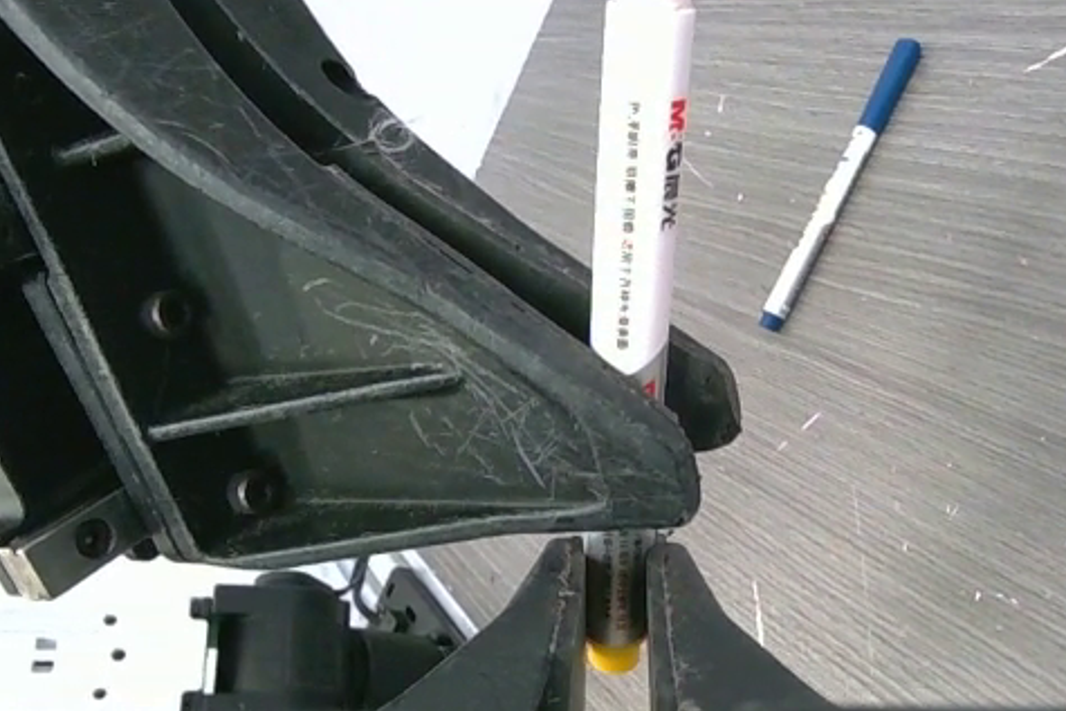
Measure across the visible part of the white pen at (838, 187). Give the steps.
Real size ≈ 14.0 cm
Edge pixels: (769, 328), (912, 41)
Size in the image = √((912 − 769)² + (328 − 41)²) = 321 px
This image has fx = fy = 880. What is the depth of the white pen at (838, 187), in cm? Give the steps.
Distance = focal length × real size ÷ size in the image = 880 × 14.0 ÷ 321 = 38.4 cm
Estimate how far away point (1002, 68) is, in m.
0.36
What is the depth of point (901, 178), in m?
0.38
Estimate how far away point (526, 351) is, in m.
0.11
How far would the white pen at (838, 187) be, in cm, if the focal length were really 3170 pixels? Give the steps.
Distance = focal length × real size ÷ size in the image = 3170 × 14.0 ÷ 321 = 138.3 cm
